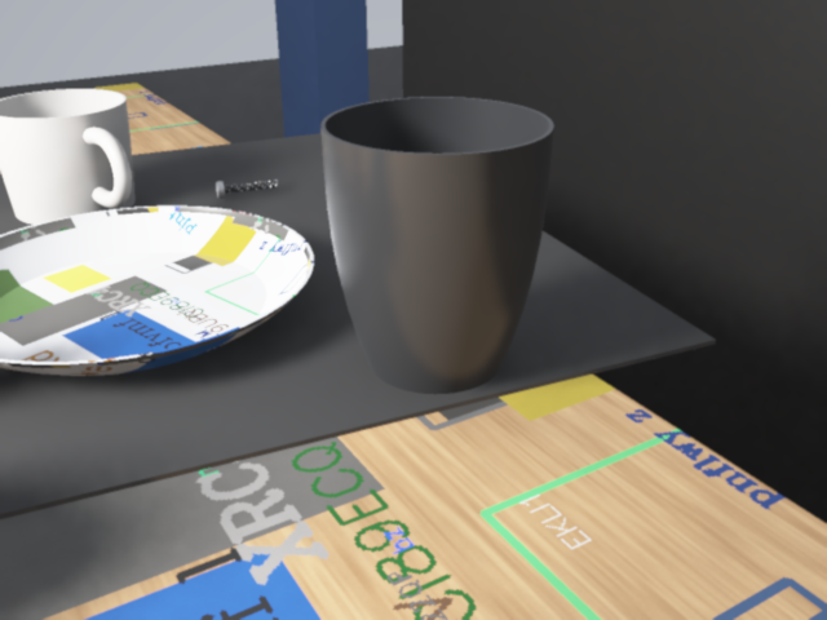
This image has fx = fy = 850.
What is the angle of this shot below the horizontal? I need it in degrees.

26 deg

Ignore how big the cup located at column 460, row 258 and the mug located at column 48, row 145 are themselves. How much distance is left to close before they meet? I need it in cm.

19.4 cm

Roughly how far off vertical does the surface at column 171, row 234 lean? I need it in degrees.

55 deg

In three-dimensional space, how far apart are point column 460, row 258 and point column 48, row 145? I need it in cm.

32.0 cm

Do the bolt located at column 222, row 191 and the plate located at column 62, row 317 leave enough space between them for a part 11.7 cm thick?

No

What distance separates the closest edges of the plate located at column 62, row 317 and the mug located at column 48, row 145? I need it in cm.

1.4 cm

